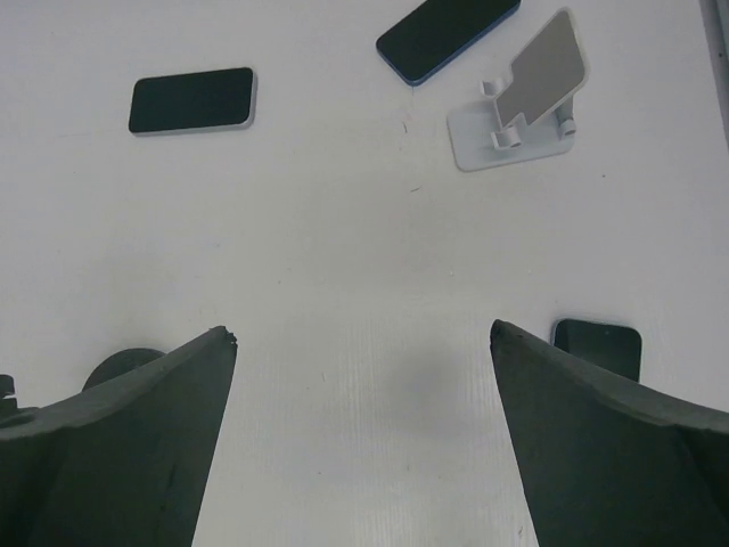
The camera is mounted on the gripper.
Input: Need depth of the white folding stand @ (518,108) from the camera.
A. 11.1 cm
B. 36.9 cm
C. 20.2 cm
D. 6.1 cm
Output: B. 36.9 cm
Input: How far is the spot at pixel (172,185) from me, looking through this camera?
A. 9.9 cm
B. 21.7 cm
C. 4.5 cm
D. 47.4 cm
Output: D. 47.4 cm
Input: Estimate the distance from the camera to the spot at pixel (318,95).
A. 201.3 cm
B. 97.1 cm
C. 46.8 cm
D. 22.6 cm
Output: C. 46.8 cm
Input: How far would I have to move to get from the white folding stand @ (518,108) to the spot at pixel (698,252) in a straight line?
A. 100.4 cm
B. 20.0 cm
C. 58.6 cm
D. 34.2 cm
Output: B. 20.0 cm
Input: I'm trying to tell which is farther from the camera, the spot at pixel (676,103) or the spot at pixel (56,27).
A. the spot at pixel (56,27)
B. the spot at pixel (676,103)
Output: A. the spot at pixel (56,27)
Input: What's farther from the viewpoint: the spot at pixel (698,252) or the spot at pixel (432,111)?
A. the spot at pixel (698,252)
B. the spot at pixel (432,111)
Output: B. the spot at pixel (432,111)
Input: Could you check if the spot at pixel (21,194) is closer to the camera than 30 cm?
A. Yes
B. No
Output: B. No
